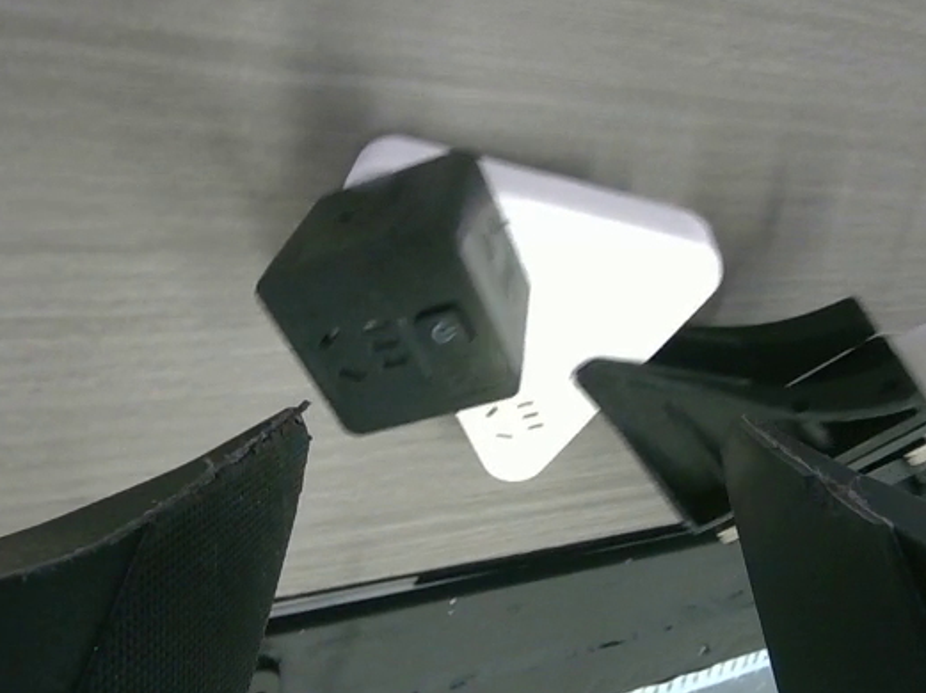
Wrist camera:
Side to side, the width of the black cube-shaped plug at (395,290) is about 75 mm.
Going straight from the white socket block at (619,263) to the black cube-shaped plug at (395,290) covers 91 mm.
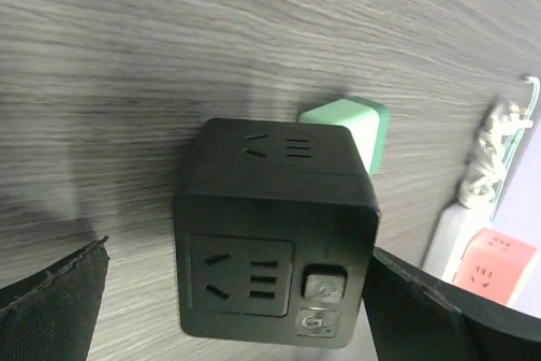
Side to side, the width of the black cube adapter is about 55 mm.
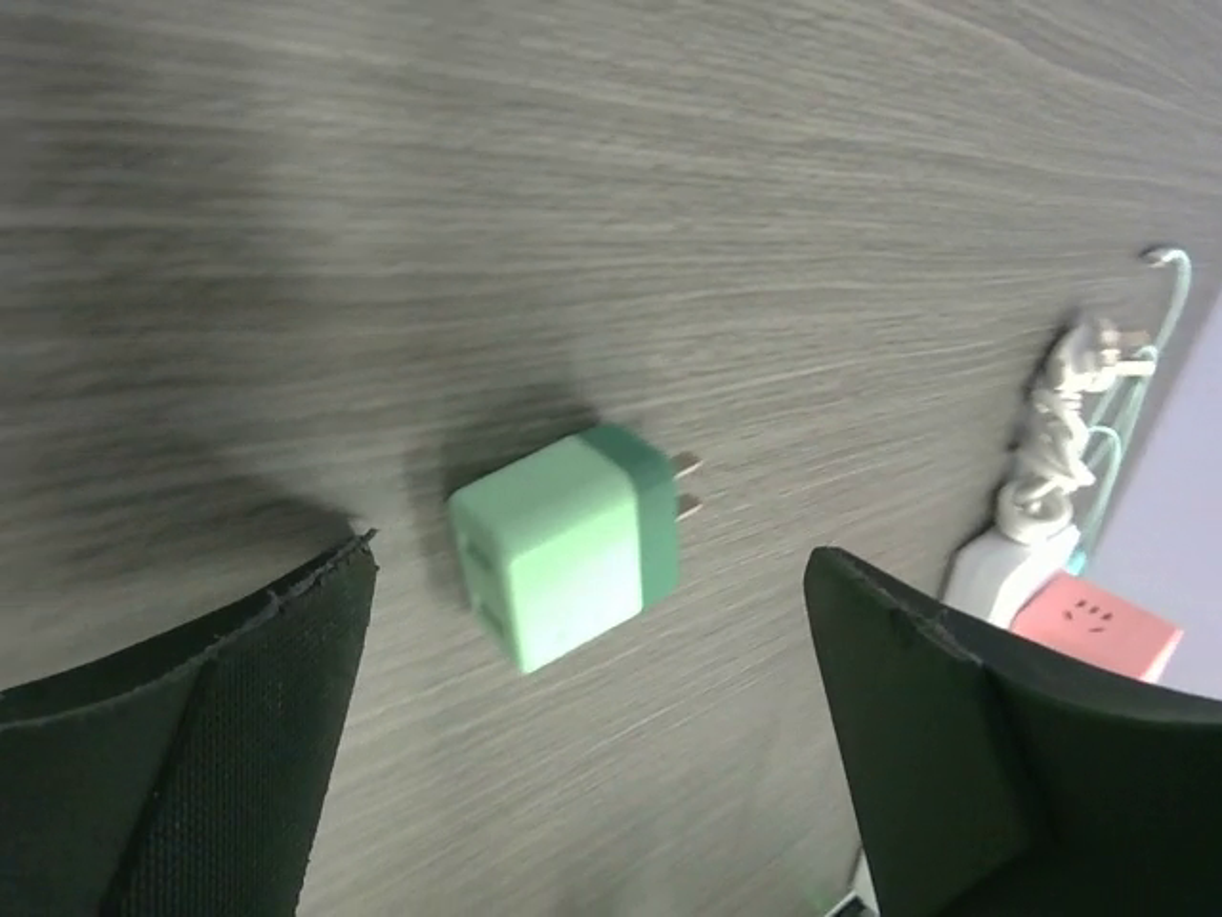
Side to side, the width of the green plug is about 52 mm.
